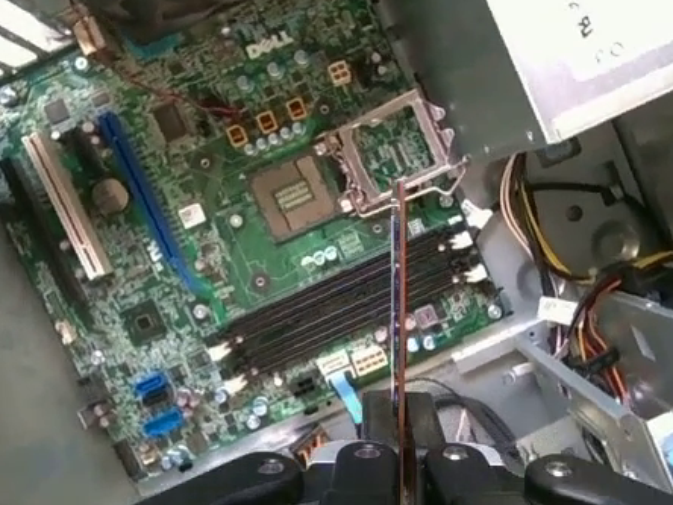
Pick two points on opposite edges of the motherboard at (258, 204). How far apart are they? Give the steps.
True span ≈ 24.6 cm
Opposite edges: (43, 298), (439, 126)
Span in the image = √((439 - 43)² + (298 - 126)²) = 432 px
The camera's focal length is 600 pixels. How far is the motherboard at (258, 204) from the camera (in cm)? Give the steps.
Depth = focal length × true span / span in the image = 600 × 24.6 / 432 = 34.2 cm
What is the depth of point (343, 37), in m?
0.34
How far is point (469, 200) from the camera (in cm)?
35.8
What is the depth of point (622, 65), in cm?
20.7
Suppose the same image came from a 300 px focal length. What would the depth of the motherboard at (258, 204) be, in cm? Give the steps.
Depth = focal length × true span / span in the image = 300 × 24.6 / 432 = 17.1 cm
